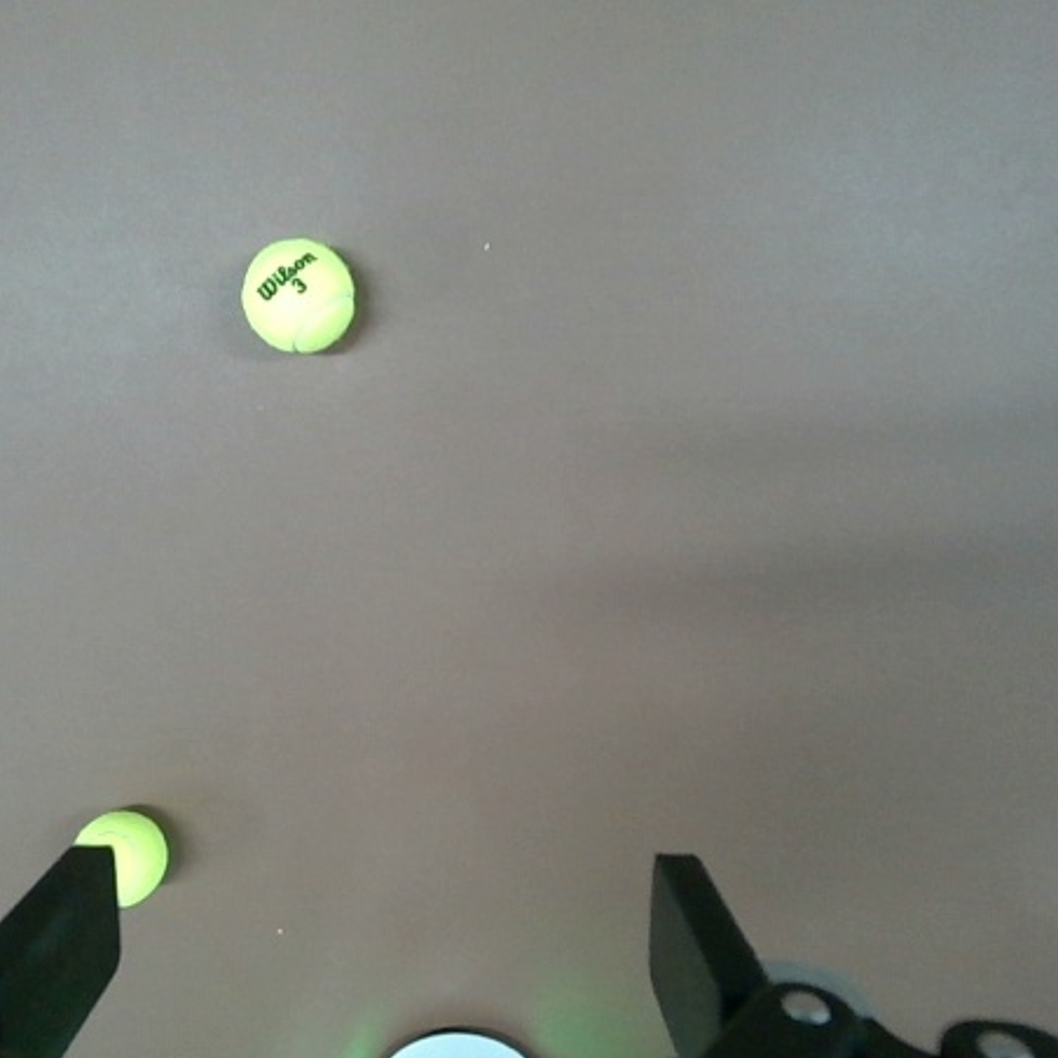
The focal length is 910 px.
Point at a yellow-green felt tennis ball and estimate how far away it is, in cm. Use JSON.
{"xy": [141, 855], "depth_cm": 64.3}
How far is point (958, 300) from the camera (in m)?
0.588
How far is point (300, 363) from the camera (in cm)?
60.6
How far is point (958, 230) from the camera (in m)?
0.579
